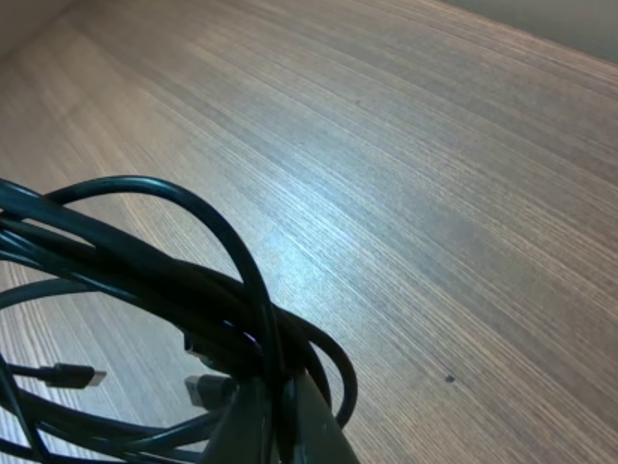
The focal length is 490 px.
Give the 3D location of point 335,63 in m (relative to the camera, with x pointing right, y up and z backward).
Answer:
(0.027, 0.173, -0.497)

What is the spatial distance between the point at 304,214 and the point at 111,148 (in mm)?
270

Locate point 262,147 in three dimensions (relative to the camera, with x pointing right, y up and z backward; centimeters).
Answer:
(-4.6, 8.3, -47.2)

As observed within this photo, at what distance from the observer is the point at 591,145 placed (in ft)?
1.21

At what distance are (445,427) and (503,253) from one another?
0.411 ft

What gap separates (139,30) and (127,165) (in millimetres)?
249

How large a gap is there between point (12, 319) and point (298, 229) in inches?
11.90

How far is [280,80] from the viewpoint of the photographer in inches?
20.15

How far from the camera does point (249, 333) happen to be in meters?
0.10

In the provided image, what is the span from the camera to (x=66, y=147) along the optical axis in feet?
1.88

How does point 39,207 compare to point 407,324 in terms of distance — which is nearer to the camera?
point 39,207

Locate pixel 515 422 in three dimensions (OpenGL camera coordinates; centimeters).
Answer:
(12.2, -11.3, -29.8)

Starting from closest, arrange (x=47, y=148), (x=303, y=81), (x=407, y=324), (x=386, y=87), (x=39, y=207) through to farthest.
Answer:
(x=39, y=207) → (x=407, y=324) → (x=386, y=87) → (x=303, y=81) → (x=47, y=148)

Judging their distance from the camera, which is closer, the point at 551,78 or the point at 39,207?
the point at 39,207

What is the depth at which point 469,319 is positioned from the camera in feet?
1.10

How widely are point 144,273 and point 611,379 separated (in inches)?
11.80

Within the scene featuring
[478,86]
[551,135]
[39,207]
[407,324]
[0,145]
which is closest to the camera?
[39,207]

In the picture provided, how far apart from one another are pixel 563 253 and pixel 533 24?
0.23 m

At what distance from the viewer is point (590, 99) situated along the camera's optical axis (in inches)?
15.24

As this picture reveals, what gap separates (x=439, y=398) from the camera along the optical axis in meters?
0.32

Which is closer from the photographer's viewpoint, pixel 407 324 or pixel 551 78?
pixel 407 324

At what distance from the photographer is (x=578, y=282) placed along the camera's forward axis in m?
0.33

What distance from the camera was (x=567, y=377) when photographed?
0.30 metres
